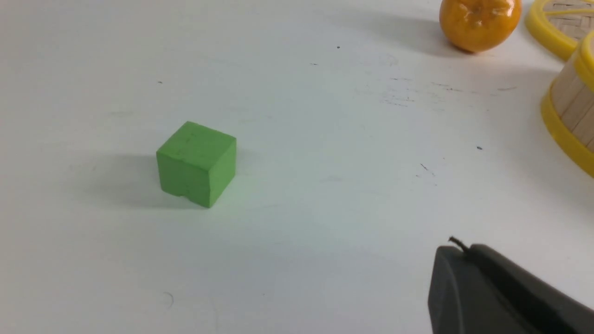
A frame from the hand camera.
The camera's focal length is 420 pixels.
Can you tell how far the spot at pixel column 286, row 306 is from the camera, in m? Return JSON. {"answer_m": 0.213}
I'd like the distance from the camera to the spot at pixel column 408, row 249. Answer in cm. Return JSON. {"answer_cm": 25.2}
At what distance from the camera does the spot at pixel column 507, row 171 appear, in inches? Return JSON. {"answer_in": 12.7}
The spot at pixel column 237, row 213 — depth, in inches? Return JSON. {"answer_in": 9.9}
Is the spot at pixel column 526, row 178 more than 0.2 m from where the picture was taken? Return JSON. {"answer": true}
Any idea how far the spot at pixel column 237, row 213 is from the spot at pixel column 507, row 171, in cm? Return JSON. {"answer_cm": 21.0}
